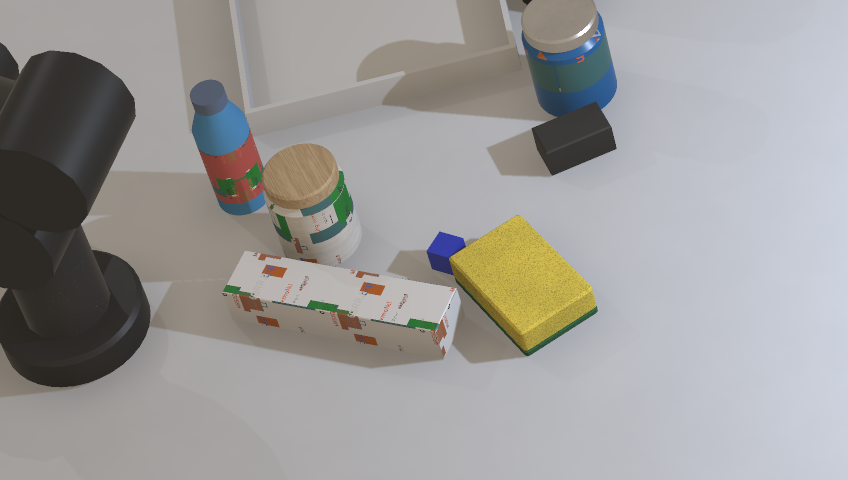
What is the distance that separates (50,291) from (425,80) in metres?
0.40

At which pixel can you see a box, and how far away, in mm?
[344,304], 2804 mm

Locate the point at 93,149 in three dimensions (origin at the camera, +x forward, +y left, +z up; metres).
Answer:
(2.659, 0.259, 0.071)

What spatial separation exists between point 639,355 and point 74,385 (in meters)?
0.48

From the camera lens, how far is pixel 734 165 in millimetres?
2867

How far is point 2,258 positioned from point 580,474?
19.71 inches

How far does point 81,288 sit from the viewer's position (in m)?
2.82

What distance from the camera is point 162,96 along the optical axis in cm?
306.6

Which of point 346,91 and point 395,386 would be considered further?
point 346,91

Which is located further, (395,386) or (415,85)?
(415,85)

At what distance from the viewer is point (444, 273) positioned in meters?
2.85

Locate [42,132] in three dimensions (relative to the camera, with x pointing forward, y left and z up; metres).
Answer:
(2.640, 0.297, 0.084)

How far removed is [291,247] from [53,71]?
0.29 meters

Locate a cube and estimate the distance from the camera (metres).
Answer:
[444, 251], 2.839 metres

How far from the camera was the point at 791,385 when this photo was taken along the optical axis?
106.26 inches

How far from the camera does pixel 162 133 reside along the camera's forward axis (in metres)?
3.03

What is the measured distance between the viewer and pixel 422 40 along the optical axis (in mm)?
3040

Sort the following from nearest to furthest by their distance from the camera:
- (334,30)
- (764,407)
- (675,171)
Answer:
(764,407) < (675,171) < (334,30)

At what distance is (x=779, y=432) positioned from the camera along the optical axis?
8.762 feet
